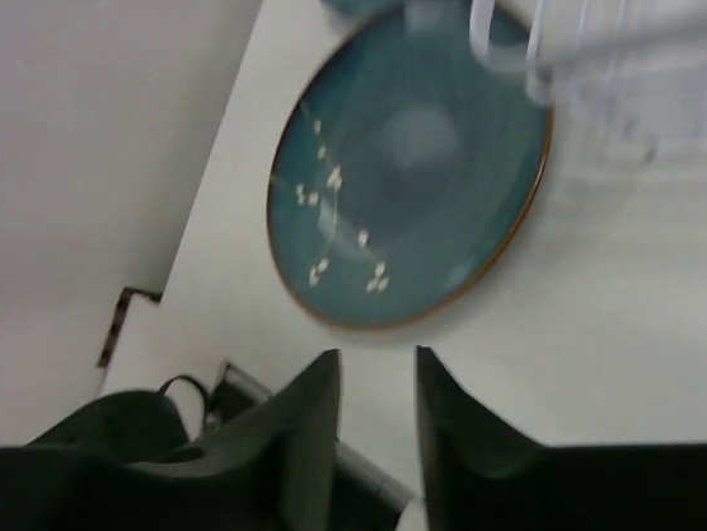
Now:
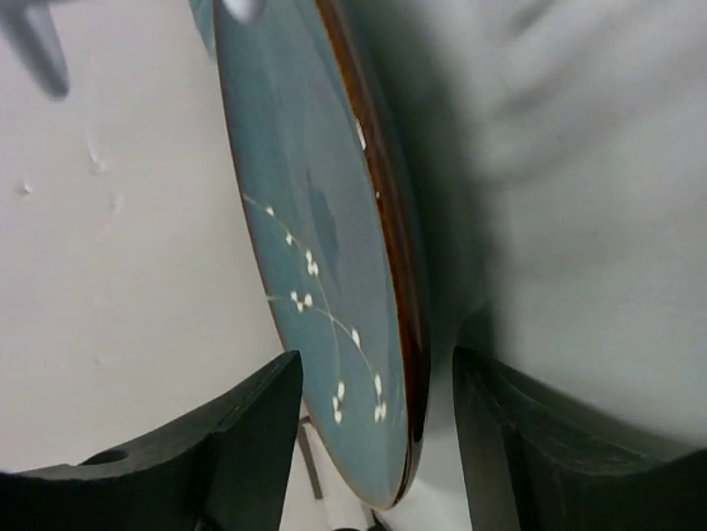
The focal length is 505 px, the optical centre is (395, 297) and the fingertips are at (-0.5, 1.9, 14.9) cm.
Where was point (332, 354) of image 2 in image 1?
[322, 240]
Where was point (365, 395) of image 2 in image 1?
[357, 273]
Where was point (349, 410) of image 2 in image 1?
[330, 278]
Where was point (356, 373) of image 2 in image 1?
[349, 258]
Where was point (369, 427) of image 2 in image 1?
[356, 292]
